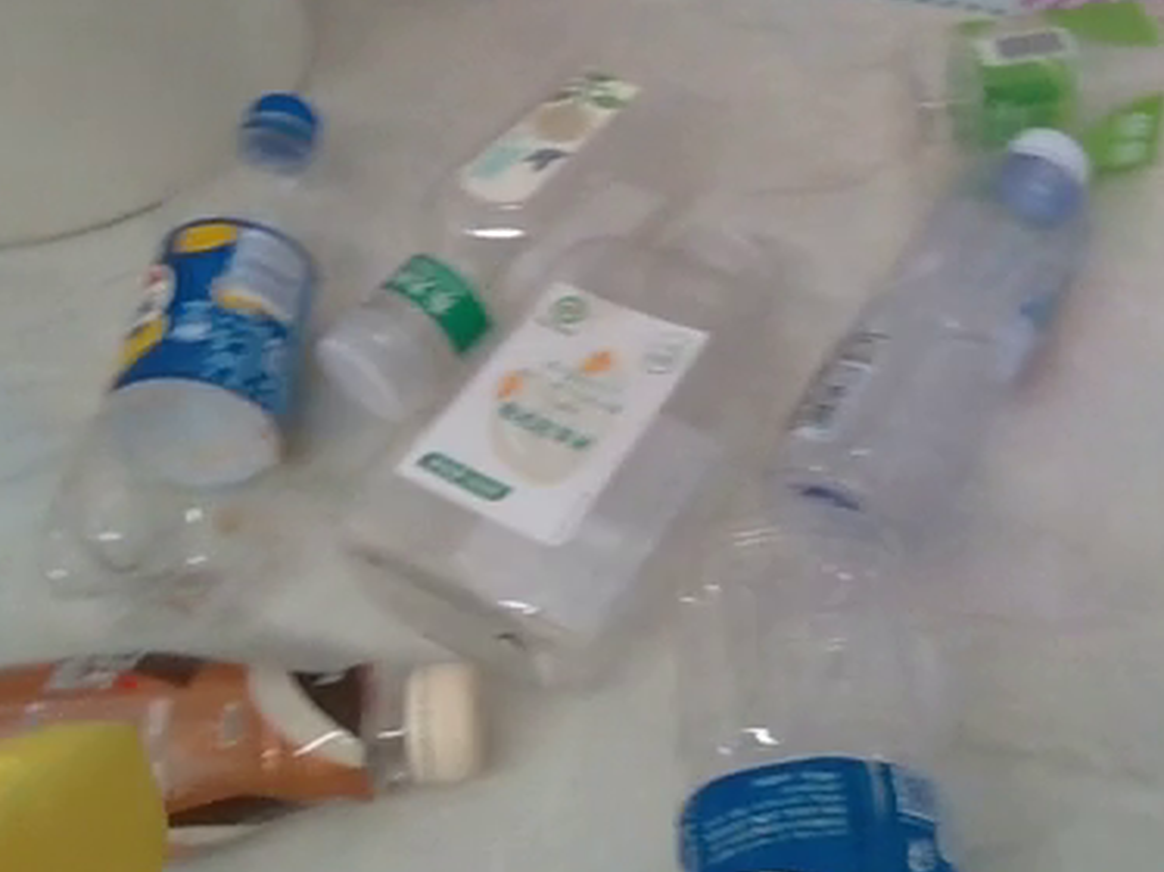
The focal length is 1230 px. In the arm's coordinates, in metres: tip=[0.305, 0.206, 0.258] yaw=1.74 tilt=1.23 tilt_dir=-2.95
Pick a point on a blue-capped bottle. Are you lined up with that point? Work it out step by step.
Blue-capped bottle: pixel (194, 415)
Spot straight below the gripper: below the image
Offset right in the image ≈ -0.197 m
Offset up in the image ≈ 0.212 m
Image right, in the arm's axes = (cos(yaw), sin(yaw)) = (cos(1.74), sin(1.74)) = (-0.168, 0.986)
Image up, in the arm's axes = (-sin(yaw), cos(yaw)) = (-0.986, -0.168)
Move = offset right × image right + offset up × image up = -0.197 × (-0.168, 0.986) + 0.212 × (-0.986, -0.168) = (-0.176, -0.230) m
Goal = tip + move = (0.305, 0.206) + (-0.176, -0.230) = (0.129, -0.024) m
Length of the move = √((-0.176)² + (-0.230)²) = 0.290 m
Lined up (within 0.02 m)? 0.290 ≥ 0.02, so no
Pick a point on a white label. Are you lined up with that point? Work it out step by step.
White label: pixel (567, 393)
Spot straight below the gripper: below the image
Offset right in the image ≈ -0.074 m
Offset up in the image ≈ 0.208 m
Image right, in the arm's axes = (cos(yaw), sin(yaw)) = (cos(1.74), sin(1.74)) = (-0.168, 0.986)
Image up, in the arm's axes = (-sin(yaw), cos(yaw)) = (-0.986, -0.168)
Move = offset right × image right + offset up × image up = -0.074 × (-0.168, 0.986) + 0.208 × (-0.986, -0.168) = (-0.193, -0.108) m
Goal = tip + move = (0.305, 0.206) + (-0.193, -0.108) = (0.112, 0.098) m
Length of the move = √((-0.193)² + (-0.108)²) = 0.221 m
Lined up (within 0.02 m)? 0.221 ≥ 0.02, so no
